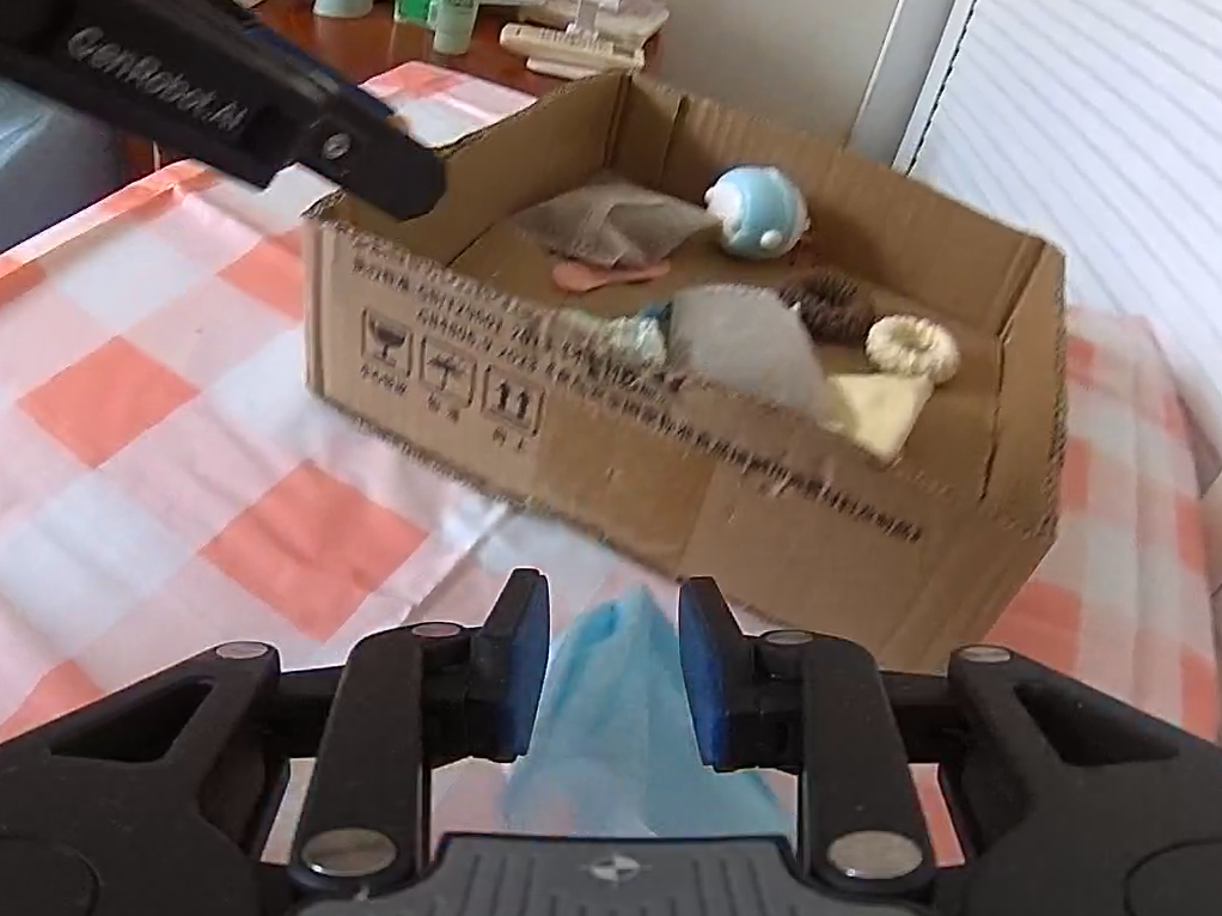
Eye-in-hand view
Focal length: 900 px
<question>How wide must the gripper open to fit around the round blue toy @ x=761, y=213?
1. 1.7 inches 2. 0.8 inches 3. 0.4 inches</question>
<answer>1</answer>
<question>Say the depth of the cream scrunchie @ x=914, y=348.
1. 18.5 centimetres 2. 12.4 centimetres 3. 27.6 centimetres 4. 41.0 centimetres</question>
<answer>4</answer>
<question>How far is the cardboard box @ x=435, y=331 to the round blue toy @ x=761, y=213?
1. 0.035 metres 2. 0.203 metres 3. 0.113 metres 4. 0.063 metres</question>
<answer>2</answer>
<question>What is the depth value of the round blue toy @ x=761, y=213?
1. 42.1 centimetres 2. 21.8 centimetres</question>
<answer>1</answer>
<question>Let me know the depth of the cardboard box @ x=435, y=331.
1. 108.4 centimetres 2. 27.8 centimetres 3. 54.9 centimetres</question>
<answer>2</answer>
